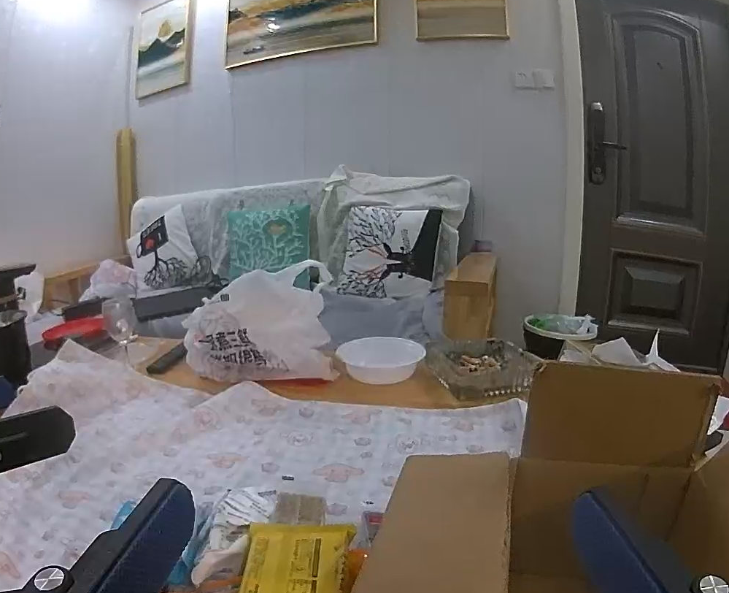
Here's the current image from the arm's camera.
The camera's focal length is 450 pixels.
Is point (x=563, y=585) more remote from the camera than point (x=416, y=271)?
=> No.
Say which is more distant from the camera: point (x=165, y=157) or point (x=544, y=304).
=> Point (x=165, y=157).
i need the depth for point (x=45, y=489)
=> Approximately 1.2 feet.
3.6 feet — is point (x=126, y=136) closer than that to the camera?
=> No.
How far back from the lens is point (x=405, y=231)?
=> Approximately 5.6 feet.
